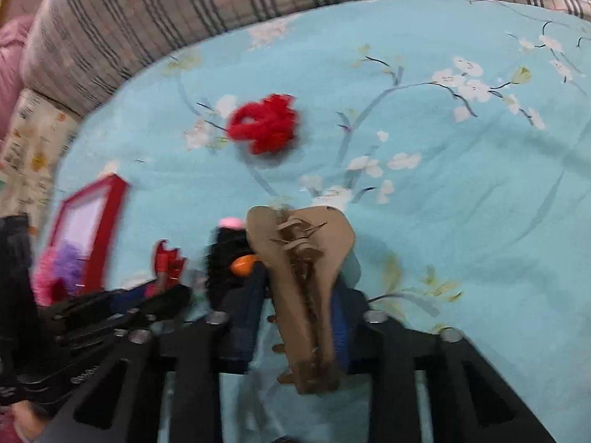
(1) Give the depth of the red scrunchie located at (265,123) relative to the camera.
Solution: 18.7 cm
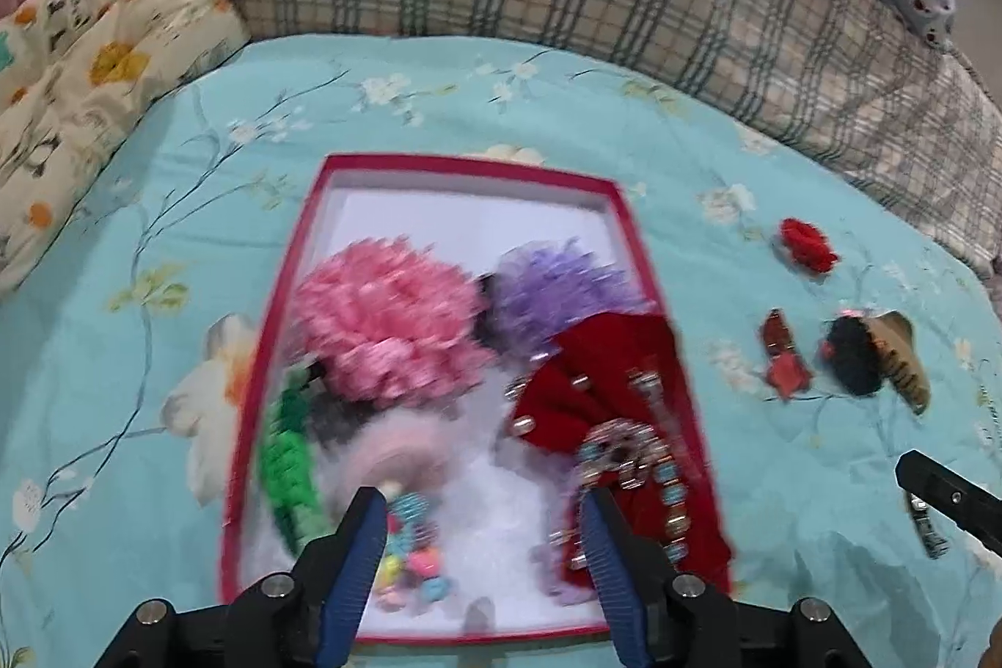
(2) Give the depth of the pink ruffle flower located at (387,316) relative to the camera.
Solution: 19.0 cm
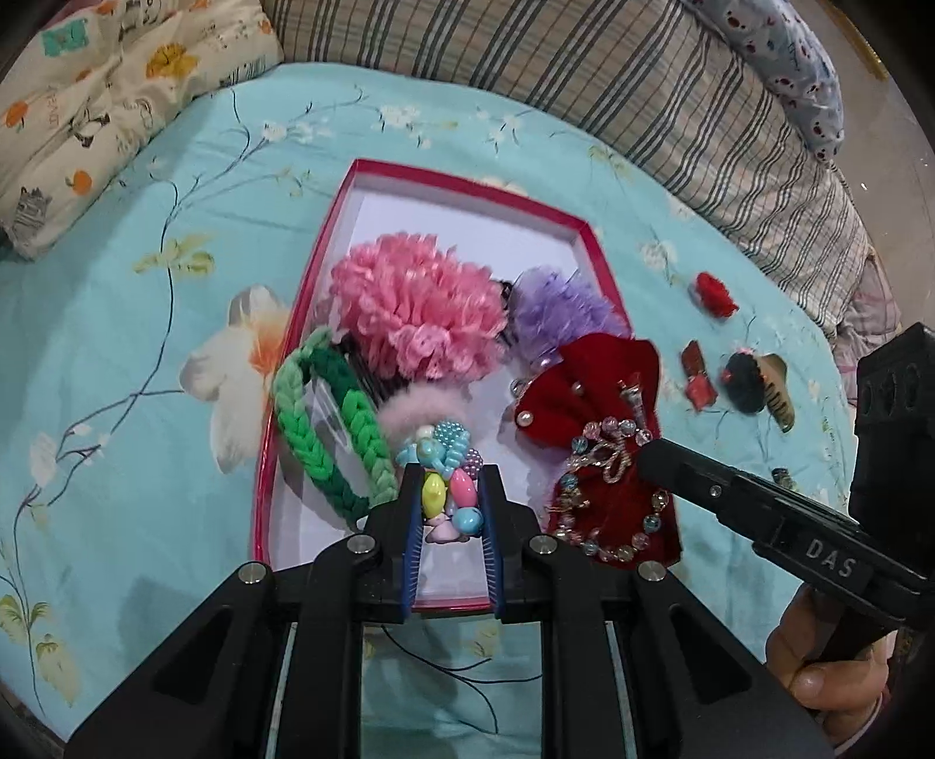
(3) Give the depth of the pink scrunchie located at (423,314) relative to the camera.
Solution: 16.2 cm
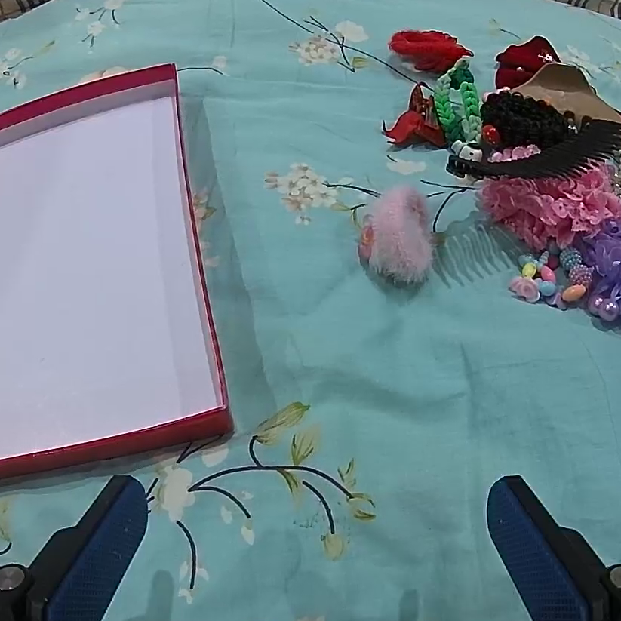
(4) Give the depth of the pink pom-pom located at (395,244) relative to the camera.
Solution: 22.9 cm
